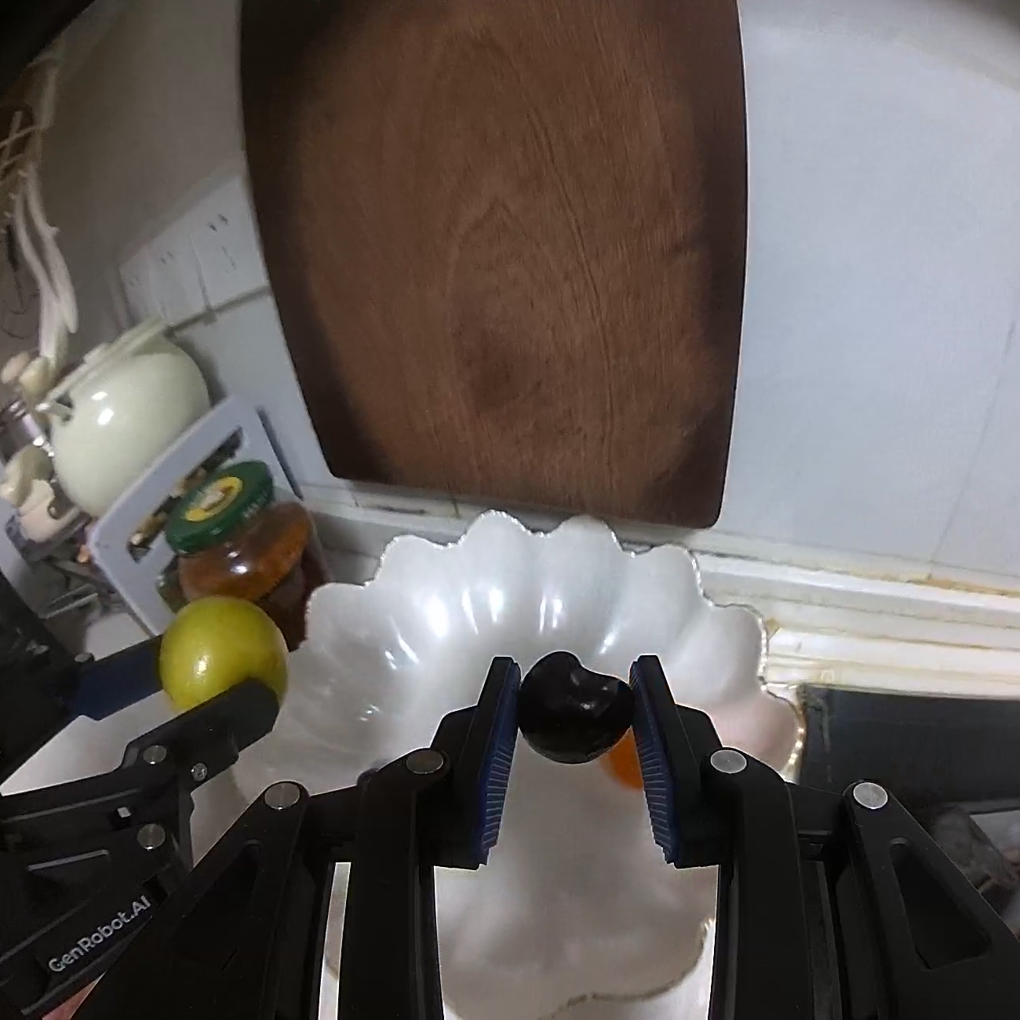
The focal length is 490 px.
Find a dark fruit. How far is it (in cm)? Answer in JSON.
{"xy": [573, 719], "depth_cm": 10.7}
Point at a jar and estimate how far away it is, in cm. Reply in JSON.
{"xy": [246, 540], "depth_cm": 23.1}
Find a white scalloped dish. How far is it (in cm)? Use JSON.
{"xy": [488, 595], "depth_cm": 31.0}
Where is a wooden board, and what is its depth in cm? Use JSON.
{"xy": [505, 260], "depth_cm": 18.7}
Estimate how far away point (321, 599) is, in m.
0.267
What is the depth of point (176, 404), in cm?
25.9
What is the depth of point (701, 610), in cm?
26.3
